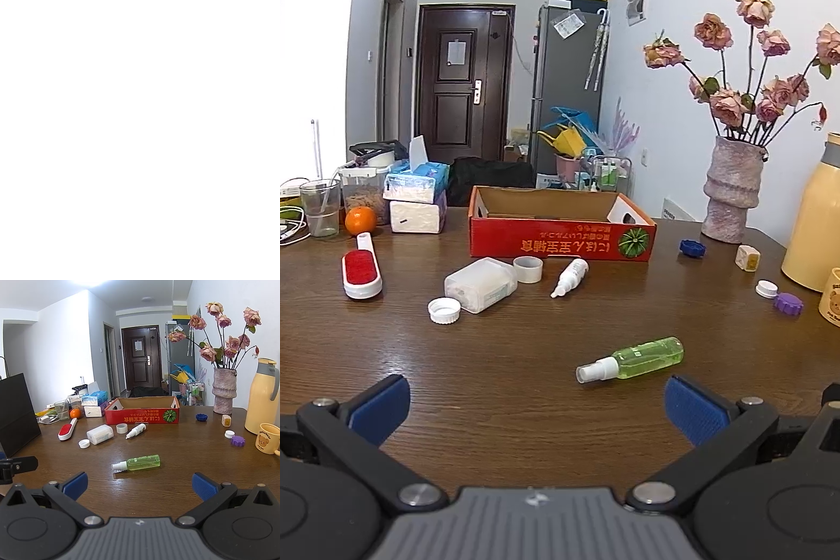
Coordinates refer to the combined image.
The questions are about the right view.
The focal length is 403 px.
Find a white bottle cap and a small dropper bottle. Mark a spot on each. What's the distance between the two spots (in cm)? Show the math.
White bottle cap: pixel (445, 310), depth ≈ 50.3 cm
Small dropper bottle: pixel (570, 277), depth ≈ 59.4 cm
Offset across the image ≈ 17.2 cm
Depth offset = 59.4 - 50.3 = 9.1 cm
Distance = sqrt(offset across the image^2 + depth offset^2) = sqrt(17.2^2 + 9.1^2) = 19.5 cm
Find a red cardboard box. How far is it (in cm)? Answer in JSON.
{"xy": [561, 238], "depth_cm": 69.0}
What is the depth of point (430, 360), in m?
0.432
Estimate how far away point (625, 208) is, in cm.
85.2
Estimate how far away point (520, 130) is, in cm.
473.9
